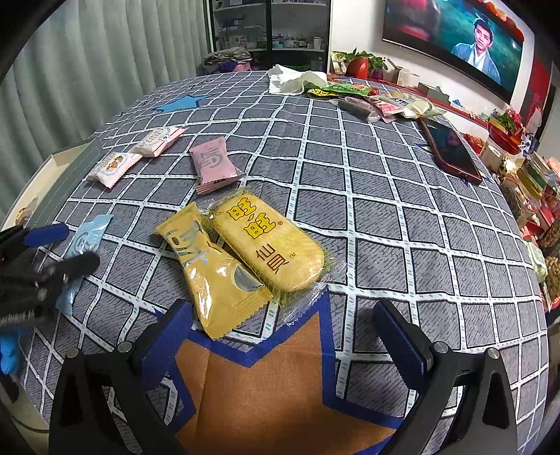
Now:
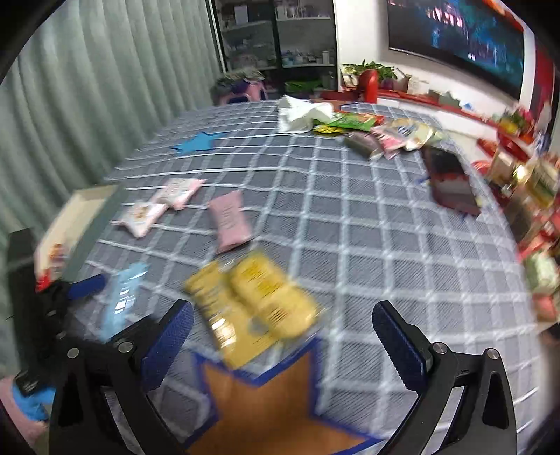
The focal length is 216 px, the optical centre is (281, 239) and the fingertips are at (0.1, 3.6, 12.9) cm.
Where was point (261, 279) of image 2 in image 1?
[251, 218]
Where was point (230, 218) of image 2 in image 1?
[213, 158]
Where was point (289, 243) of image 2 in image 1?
[285, 183]
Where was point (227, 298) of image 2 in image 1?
[206, 241]
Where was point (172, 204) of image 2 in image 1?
[147, 152]
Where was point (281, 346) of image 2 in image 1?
[282, 303]
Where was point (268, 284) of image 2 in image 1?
[261, 223]
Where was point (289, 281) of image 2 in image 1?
[287, 221]
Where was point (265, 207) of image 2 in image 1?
[255, 151]
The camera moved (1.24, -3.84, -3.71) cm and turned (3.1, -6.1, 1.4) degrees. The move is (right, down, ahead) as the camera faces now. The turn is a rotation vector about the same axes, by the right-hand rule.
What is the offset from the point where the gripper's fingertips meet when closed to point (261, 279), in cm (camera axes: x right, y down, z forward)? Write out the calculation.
Match in image 1: (251, 218)
Lens distortion: small
With the camera's turn undone = (251, 218) rotated by (-3.1, 6.1, -1.4) degrees = (274, 230)
Disparity in y = 230 - 279 = -49 px
Pixels from centre = 230 - 239 = -9 px
Depth = (focal length * move down - pixels from centre * move ahead) / disparity = (216 * (-3.84) - (-9) * (-3.71)) / (-49) = (-829.44 - 33.39) / (-49) = -862.83 / (-49) = 17.6 cm
Right of the camera = (x - centre x) * depth / focal length = (261 - 281) * 17.6 / 216 = -1.6 cm
Down from the camera = (y - centre y) * depth / focal length = (279 - 239) * 17.6 / 216 = 3.3 cm
From the fingertips = (right, down, depth) - fingertips = (-1.6, 3.3, 17.6) - (0.1, 3.6, 12.9) = (-1.7, -0.3, 4.7) cm
Between the fingers? no
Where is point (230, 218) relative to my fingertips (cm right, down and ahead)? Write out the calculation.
Match in image 1: (213, 158)
Lens distortion: too large to triangulate
Depth by eye ~ 21.7 cm
Right of the camera ~ -5.3 cm
Down from the camera ~ -2.1 cm
From the fingertips = (right, down, depth) - fingertips = (-5.3, -2.1, 21.7) - (0.1, 3.6, 12.9) = (-5.4, -5.7, 8.8) cm
Between the fingers? no
